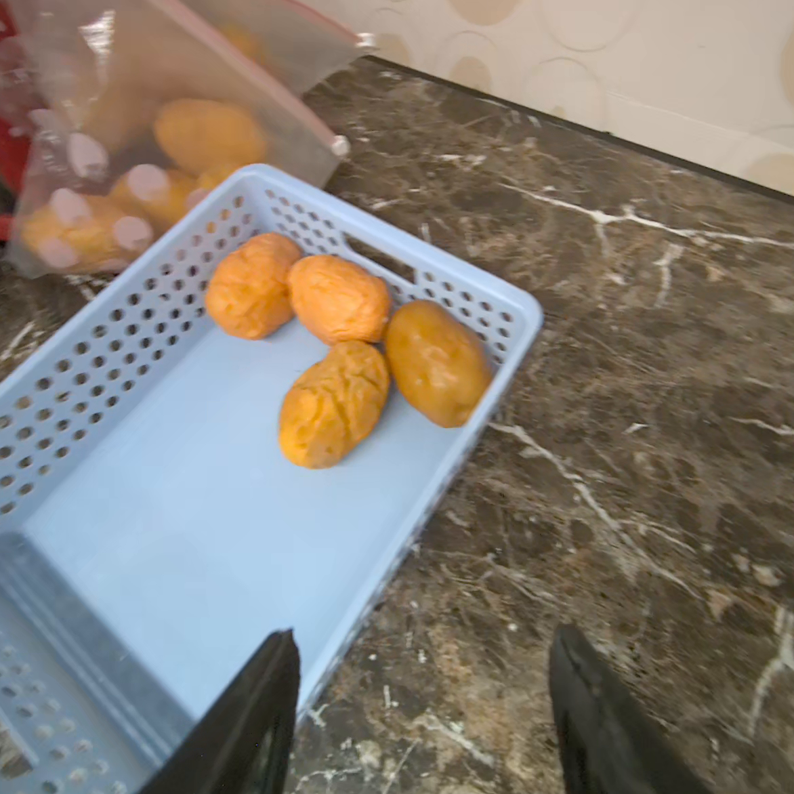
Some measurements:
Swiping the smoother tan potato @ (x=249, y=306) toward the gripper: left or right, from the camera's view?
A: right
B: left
A
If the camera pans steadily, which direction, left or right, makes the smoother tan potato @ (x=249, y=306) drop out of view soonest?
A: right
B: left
A
